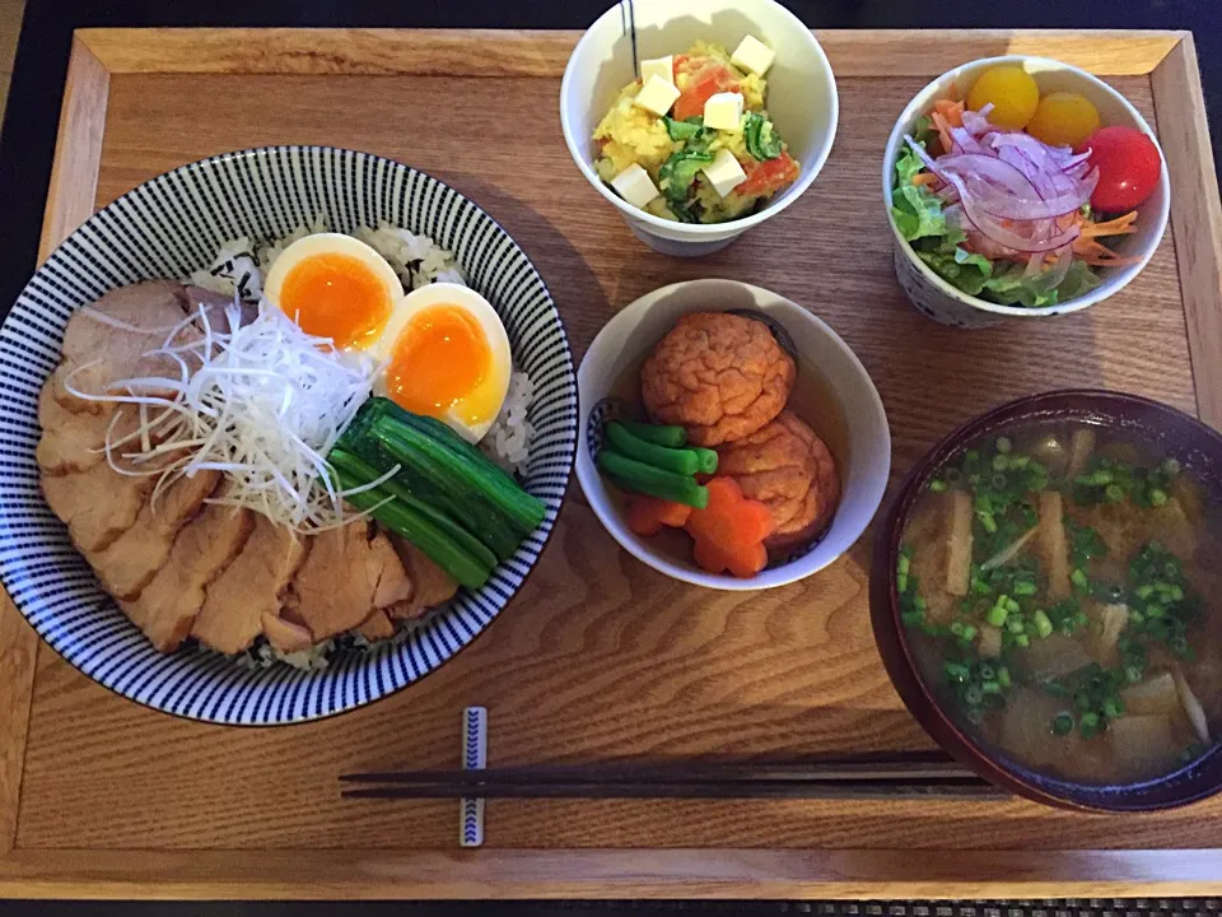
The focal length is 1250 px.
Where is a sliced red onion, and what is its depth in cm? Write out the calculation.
Pixel: (1010, 186)
Edges: (905, 138), (1076, 227)
Size in the image = sqrt((1076 - 905)^2 + (227 - 138)^2) = 193 px
Actual size: about 6.1 cm
Distance = focal length * actual size / size in the image = 1250 * 6.1 / 193 = 39.5 cm
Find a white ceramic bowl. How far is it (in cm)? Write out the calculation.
Pixel: (814, 400)
Edges: (584, 359), (887, 474)
Size in the image = sqrt((887 - 584)^2 + (474 - 359)^2) = 324 px
Actual size: about 10.8 cm
Distance = focal length * actual size / size in the image = 1250 * 10.8 / 324 = 41.7 cm
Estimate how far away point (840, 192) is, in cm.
45.2
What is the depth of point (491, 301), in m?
0.413
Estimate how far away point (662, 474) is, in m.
0.399
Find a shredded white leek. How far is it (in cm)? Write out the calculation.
Pixel: (243, 414)
Edges: (70, 376), (393, 470)
Size in the image = sqrt((393 - 70)^2 + (470 - 376)^2) = 336 px
Actual size: about 10.5 cm
Distance = focal length * actual size / size in the image = 1250 * 10.5 / 336 = 39.1 cm
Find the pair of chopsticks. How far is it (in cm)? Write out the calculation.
Pixel: (686, 780)
Edges: (345, 785), (997, 790)
Size in the image = sqrt((997 - 345)^2 + (790 - 785)^2) = 652 px
Actual size: about 20.2 cm
Distance = focal length * actual size / size in the image = 1250 * 20.2 / 652 = 38.7 cm
